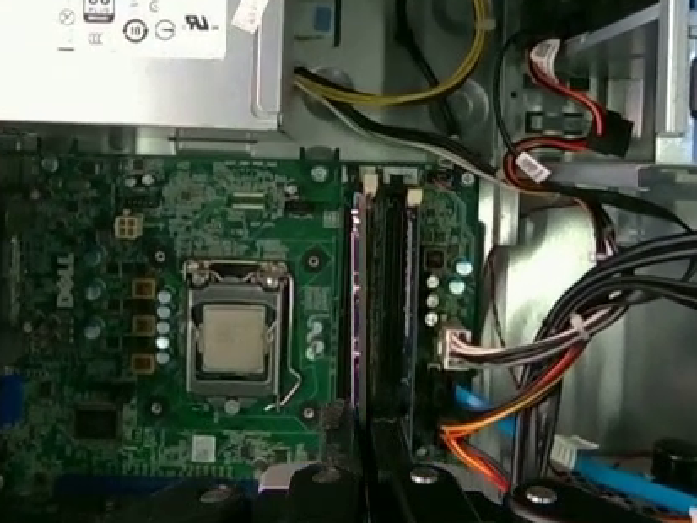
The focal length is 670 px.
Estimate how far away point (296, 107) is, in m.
0.34
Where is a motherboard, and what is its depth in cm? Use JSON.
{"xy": [181, 321], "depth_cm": 32.5}
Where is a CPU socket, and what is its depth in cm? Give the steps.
Pixel: (233, 296)
Endpoints: (237, 262), (237, 397)
Size in the image = 397 - 262 = 135 px
Actual size ~ 6.5 cm
Depth = focal length * actual size / size in the image = 670 * 6.5 / 135 = 32.3 cm
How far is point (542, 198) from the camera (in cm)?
34.2
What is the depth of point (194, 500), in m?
0.10
